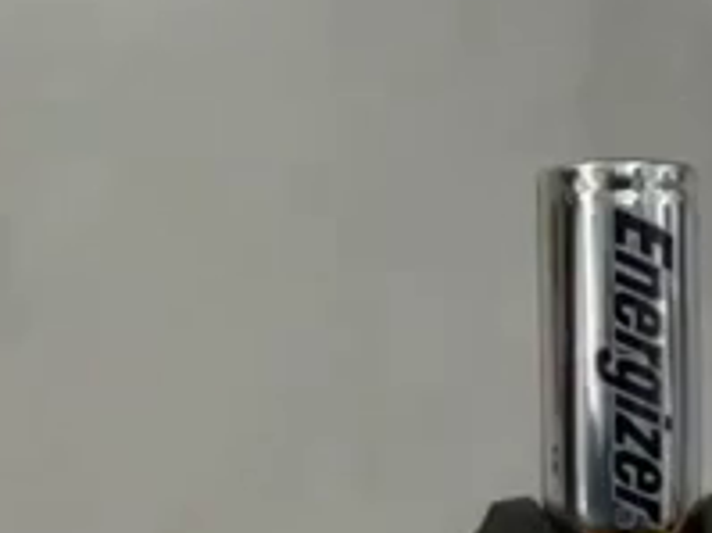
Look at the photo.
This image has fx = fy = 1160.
The image puts the surface at (26, 198) at a depth of 8 in.
From the look of it, the surface at (524, 441) is 6 in from the camera.
The distance between the lens and the surface at (667, 130) is 7 in.
